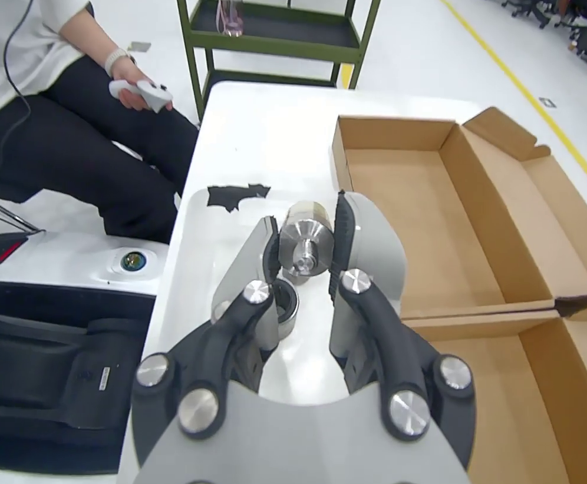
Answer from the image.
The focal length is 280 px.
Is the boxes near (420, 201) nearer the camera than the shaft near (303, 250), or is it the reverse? Looks like the shaft.
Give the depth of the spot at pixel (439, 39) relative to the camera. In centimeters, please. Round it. Close to 194 cm.
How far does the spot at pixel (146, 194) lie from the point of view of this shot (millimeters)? About 620 mm from the camera.
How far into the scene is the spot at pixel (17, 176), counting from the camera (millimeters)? 548 mm or so.
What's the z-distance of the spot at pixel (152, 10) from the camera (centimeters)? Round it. Roughly 181 cm.
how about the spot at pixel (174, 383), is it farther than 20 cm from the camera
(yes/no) No.
